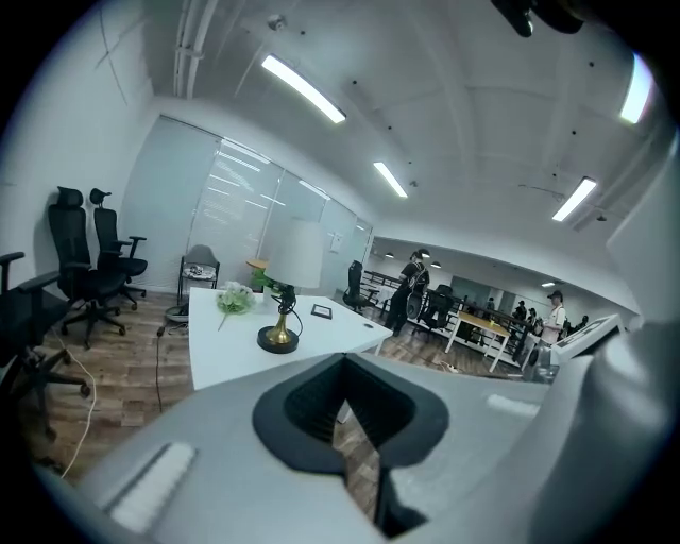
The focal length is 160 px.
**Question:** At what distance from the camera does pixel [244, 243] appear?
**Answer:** 227 centimeters.

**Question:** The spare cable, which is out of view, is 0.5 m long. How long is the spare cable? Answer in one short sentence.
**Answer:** The spare cable is 0.5 m long.

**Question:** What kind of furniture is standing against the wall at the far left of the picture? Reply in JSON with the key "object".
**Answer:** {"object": "office chairs"}

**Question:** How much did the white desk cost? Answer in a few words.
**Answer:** Can't tell from the photo.

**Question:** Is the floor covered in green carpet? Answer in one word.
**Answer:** No

